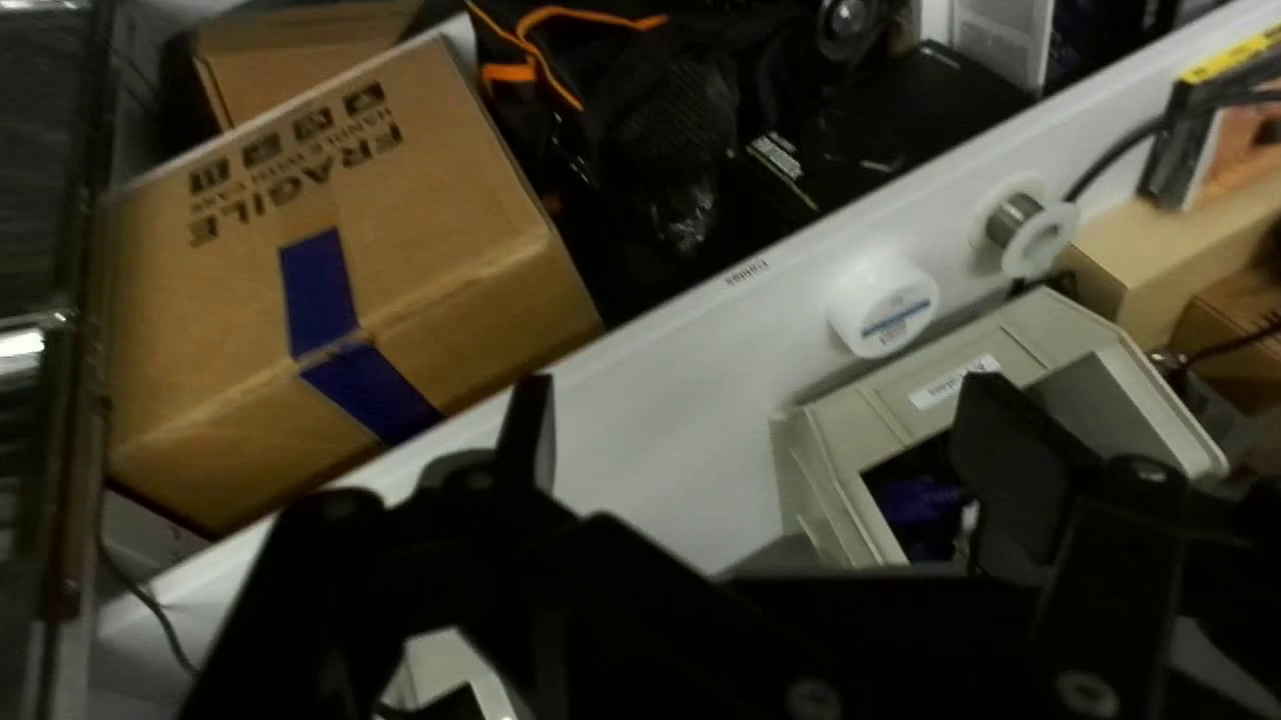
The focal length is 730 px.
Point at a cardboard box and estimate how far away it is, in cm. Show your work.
Position in the image: (239, 311)
Opposite edges: (110, 393), (524, 175)
Size in pixels = √((524 - 110)² + (393 - 175)²) = 468 px
Real size ≈ 30.7 cm
Depth = focal length × real size / size in pixels = 730 × 30.7 / 468 = 47.9 cm
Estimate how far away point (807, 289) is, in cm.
44.4
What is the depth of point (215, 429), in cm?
46.1
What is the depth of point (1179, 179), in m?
0.48
